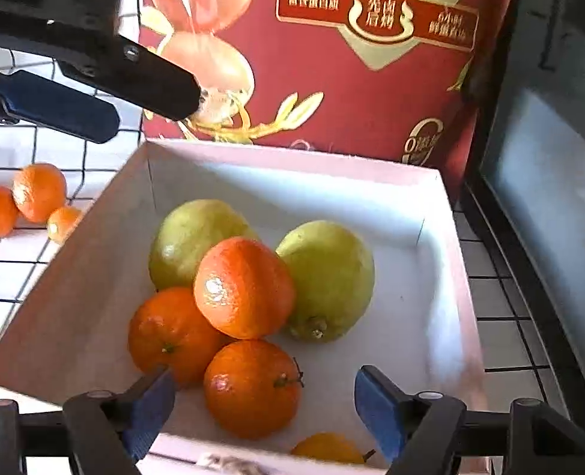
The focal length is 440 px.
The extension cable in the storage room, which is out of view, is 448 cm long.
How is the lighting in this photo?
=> Bright and clear.
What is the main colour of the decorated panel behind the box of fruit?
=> The decorated panel is mainly red.
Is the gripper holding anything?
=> No, the gripper does not appear to be holding anything.
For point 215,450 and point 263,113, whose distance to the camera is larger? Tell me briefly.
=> Point 263,113 sits farther back.
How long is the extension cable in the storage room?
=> The extension cable is 448 cm long.
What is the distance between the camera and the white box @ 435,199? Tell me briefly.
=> Somewhere near 0.266 meters.
